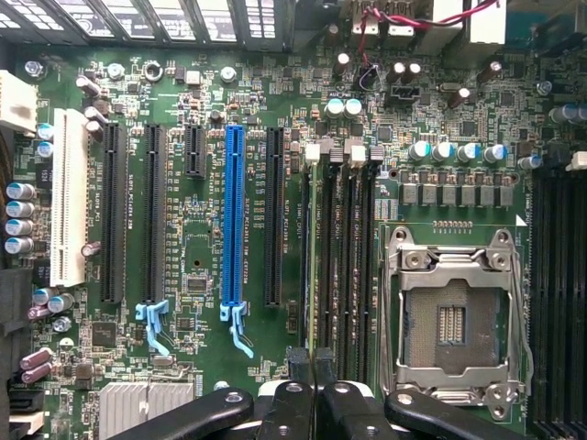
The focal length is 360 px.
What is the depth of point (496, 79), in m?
0.196
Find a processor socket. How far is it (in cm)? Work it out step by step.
Position in the image: (456, 323)
Endpoints: (381, 322), (524, 325)
Size in pixels = √((524 - 381)² + (325 - 322)²) = 143 px
Physical size ≈ 7.7 cm
Distance from the camera = focal length · physical size / size in pixels = 360 · 7.7 / 143 = 19.4 cm
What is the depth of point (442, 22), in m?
0.160
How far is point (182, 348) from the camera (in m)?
0.189
